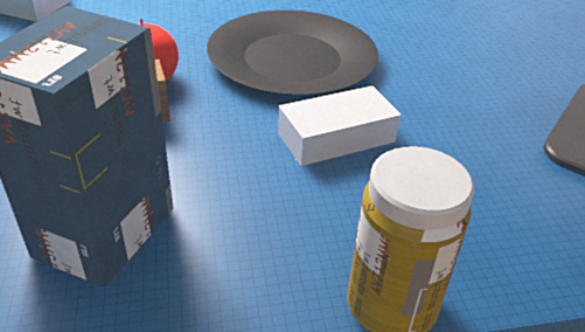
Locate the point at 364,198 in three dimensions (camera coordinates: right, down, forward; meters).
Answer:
(0.042, 0.019, 0.339)

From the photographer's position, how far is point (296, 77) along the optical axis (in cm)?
62.1

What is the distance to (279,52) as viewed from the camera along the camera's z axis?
0.662 metres

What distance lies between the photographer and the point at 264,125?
0.559m

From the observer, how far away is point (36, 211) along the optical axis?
0.381 metres

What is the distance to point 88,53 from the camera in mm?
339

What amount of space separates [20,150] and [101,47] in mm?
76

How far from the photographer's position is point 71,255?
0.397m

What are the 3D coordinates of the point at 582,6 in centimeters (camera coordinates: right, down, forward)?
(41.0, -22.5, 81.1)

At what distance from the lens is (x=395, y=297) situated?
13.71 inches

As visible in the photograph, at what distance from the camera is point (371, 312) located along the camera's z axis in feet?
1.204

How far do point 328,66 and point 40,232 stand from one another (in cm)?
35.7

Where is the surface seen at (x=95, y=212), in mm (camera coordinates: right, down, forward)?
(-123, 29, 369)

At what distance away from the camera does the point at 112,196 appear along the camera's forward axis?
382 mm
